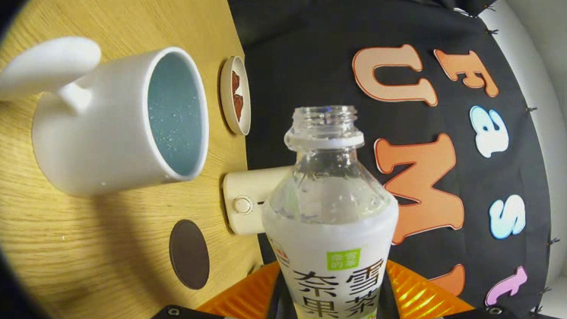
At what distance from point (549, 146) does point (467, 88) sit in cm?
79.5

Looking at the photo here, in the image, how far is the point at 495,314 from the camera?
0.157 ft

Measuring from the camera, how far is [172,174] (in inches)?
3.23

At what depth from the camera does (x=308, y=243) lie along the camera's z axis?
0.275 ft

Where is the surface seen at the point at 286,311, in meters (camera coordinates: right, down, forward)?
(-0.003, 0.085, 0.101)

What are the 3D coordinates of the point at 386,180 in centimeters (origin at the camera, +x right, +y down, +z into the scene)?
(29.7, 7.1, 67.9)

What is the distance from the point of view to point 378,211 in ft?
0.28

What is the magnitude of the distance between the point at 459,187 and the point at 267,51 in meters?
0.87

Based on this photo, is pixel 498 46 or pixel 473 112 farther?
pixel 498 46

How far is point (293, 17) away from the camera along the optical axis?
858mm

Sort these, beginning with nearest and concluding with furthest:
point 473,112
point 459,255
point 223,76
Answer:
1. point 223,76
2. point 459,255
3. point 473,112

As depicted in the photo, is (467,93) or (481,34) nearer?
(467,93)

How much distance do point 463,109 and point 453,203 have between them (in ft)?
1.43

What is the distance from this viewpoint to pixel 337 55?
81.5 centimetres

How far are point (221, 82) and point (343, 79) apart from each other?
0.48 meters

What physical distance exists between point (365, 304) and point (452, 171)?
79.6cm

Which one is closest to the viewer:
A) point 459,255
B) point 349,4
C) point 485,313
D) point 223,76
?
point 485,313

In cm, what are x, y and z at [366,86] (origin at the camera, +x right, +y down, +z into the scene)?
(27.2, -28.4, 77.5)

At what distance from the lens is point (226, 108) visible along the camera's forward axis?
18.29 inches

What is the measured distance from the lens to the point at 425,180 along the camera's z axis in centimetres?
67.8

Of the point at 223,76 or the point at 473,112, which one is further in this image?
the point at 473,112

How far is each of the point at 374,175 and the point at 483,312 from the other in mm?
660

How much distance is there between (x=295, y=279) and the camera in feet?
0.32
